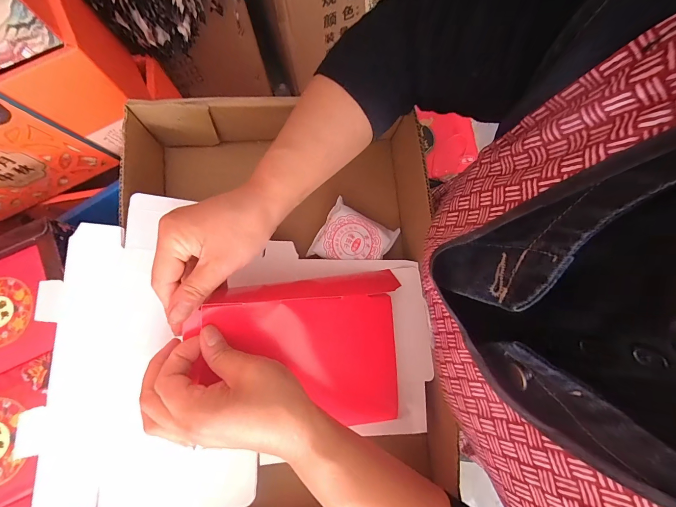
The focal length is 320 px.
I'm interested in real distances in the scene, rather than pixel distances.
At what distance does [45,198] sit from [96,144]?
0.133 meters

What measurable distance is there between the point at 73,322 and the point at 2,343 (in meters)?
0.195

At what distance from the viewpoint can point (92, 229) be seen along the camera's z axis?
0.279 metres

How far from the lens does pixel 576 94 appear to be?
0.160 meters

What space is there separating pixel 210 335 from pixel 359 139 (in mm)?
206

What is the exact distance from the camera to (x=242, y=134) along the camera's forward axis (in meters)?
0.390

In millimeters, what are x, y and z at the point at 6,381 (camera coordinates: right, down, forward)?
(-363, 141, 347)

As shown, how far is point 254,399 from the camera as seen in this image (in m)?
0.206

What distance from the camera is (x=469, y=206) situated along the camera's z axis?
0.747 ft

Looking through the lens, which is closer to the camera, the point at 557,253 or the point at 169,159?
the point at 557,253

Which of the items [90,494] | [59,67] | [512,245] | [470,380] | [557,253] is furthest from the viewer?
[59,67]

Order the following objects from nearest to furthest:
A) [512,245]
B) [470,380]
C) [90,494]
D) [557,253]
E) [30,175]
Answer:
[557,253]
[512,245]
[470,380]
[90,494]
[30,175]

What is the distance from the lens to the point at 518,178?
190mm

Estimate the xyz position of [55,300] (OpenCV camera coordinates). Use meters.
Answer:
(-0.228, 0.038, 0.255)

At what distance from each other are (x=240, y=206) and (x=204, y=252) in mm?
41

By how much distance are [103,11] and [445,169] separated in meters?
0.770

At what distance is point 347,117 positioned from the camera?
260mm

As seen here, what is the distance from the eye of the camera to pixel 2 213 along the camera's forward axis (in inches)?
18.46

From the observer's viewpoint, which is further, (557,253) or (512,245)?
(512,245)

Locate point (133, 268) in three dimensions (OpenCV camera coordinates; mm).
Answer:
(-190, 14, 294)

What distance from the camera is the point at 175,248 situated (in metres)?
0.226

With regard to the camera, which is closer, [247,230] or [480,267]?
[480,267]
